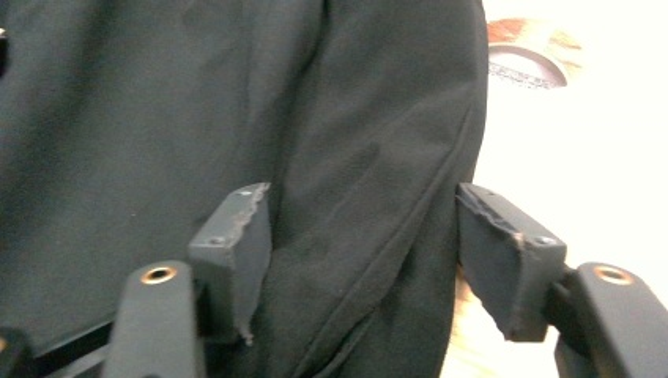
How far does the camera sit from the surface at <317, 57>? -> 6.0 inches.
How far is the surface at <175, 290> from me, looking through this camera? -> 2.5 inches.
Estimate depth: the surface at <394, 62>. -> 5.4 inches.
What's the distance to the surface at <388, 222> from the camera position? -> 3.8 inches.
How much distance separates the camera from the surface at <292, 137>? -> 5.3 inches.
the depth at the surface at <29, 76>? -> 5.8 inches.
In this picture, how far from the camera is the surface at <347, 142>? -> 4.9 inches.
Estimate the true distance between the surface at <29, 76> and the surface at <394, 62>. -> 6.1 inches.
